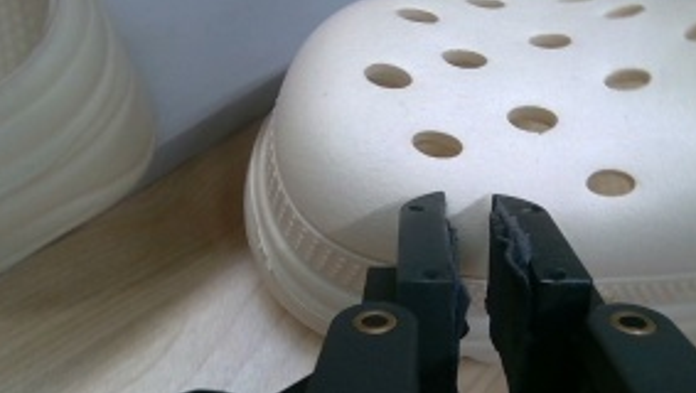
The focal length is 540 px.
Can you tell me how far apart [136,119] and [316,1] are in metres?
0.091

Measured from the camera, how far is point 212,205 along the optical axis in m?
0.170

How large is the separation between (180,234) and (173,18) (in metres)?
0.080

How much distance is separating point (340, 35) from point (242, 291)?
7.6 centimetres

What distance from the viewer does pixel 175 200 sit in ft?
0.556

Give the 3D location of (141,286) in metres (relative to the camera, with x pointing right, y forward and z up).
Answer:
(-0.057, 0.155, -0.025)

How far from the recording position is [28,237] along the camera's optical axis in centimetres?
12.7

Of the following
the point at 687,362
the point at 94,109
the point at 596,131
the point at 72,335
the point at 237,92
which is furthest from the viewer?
the point at 237,92

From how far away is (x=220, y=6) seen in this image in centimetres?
20.1

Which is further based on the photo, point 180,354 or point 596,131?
point 180,354

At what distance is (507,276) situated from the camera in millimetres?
80

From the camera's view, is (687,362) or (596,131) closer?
(687,362)

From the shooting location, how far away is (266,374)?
0.471ft

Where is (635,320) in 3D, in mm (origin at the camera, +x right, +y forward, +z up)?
(37, 65, -16)

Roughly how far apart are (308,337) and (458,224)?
0.235 feet

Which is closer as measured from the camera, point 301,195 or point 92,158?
point 301,195

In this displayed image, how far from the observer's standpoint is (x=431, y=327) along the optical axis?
0.235ft

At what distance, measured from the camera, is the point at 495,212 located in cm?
9.0

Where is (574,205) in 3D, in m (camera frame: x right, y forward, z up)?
(0.041, 0.092, -0.001)

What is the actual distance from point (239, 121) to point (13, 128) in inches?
3.07

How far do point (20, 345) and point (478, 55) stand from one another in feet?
0.439

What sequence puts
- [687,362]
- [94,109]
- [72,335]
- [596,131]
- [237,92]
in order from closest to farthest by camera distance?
[687,362], [596,131], [94,109], [72,335], [237,92]

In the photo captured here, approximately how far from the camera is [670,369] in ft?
0.181
